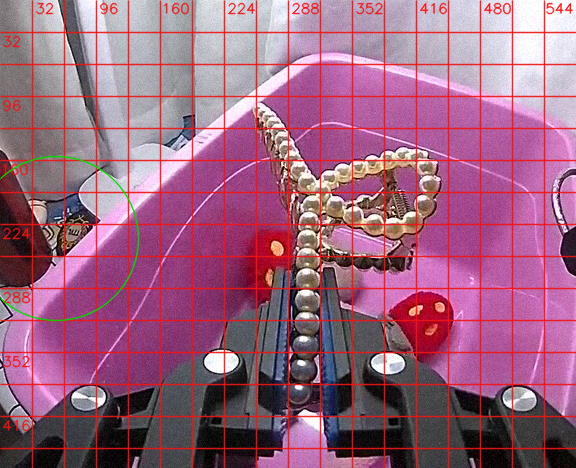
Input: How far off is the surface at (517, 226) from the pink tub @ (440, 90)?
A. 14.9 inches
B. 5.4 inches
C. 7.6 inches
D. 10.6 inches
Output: B. 5.4 inches
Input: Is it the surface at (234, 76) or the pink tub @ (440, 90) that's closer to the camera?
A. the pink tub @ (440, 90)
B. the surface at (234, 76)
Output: A. the pink tub @ (440, 90)
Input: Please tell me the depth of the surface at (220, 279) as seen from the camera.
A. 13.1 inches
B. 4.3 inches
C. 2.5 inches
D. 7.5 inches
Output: A. 13.1 inches
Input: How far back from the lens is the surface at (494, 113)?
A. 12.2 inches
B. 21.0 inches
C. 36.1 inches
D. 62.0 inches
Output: A. 12.2 inches
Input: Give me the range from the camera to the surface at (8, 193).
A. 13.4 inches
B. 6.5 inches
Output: A. 13.4 inches
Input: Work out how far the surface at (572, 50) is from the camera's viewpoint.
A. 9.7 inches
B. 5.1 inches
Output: A. 9.7 inches
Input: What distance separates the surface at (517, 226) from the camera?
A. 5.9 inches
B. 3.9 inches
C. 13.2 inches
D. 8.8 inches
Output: C. 13.2 inches
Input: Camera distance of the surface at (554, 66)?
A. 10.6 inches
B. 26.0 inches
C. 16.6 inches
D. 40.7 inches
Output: A. 10.6 inches
